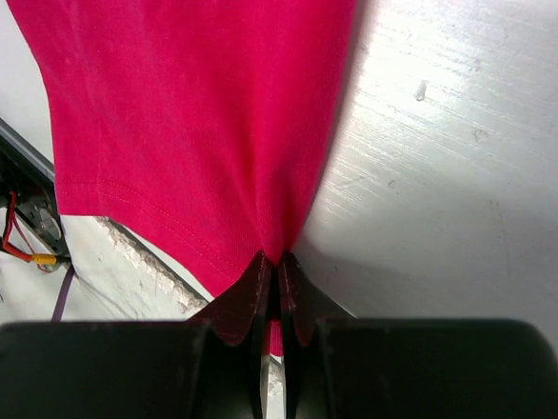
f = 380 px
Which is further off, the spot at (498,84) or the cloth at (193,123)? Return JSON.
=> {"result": "cloth at (193,123)"}
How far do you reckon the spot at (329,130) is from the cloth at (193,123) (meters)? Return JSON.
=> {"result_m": 0.056}
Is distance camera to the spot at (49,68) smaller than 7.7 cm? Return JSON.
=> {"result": false}
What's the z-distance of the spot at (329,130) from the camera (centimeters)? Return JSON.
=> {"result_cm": 11.3}
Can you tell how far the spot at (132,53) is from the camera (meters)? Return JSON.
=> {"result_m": 0.152}
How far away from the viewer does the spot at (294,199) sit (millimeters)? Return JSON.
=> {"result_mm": 131}
